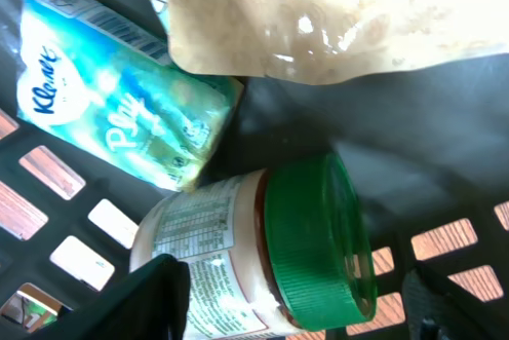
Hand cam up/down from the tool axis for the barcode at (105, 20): up
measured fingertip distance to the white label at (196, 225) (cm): 4.4
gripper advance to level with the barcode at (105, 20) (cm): 5.3
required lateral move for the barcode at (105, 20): left
